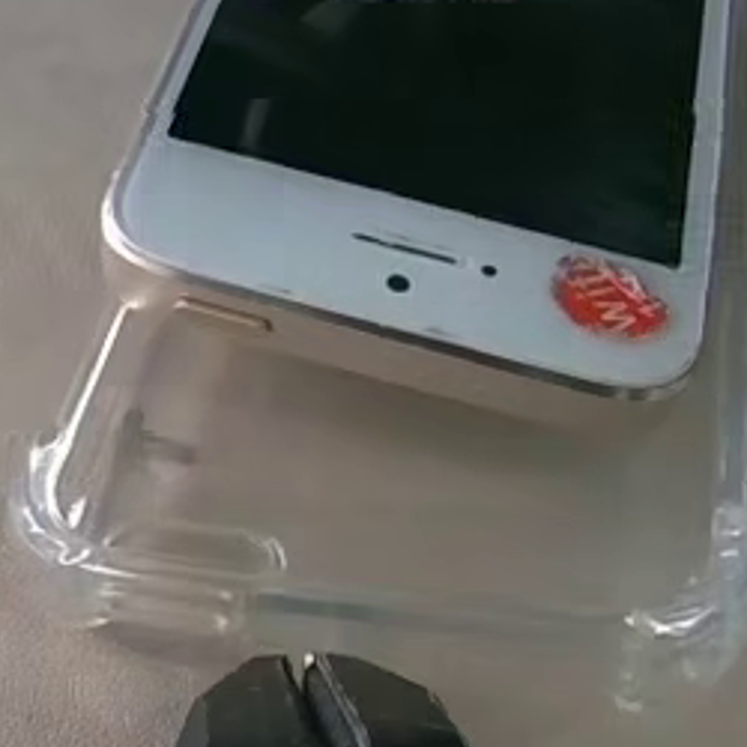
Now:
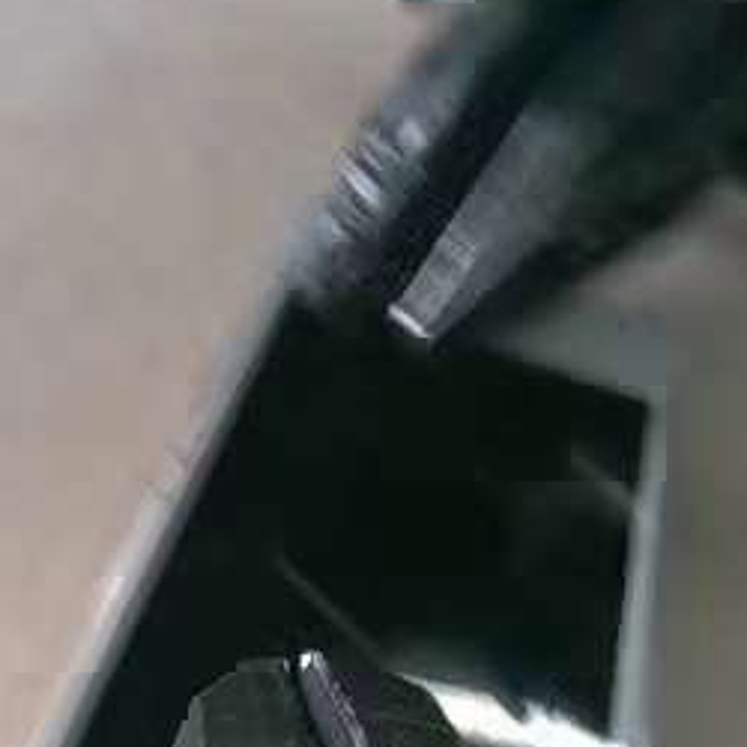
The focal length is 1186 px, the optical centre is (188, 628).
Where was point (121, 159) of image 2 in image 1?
out of view
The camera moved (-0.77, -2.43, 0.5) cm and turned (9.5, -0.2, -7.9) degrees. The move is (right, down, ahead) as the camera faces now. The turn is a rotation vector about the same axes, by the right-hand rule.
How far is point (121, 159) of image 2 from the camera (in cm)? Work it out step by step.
Same point in image 1: out of view, so can't triangulate
Depth by eye ≈ 16.7 cm
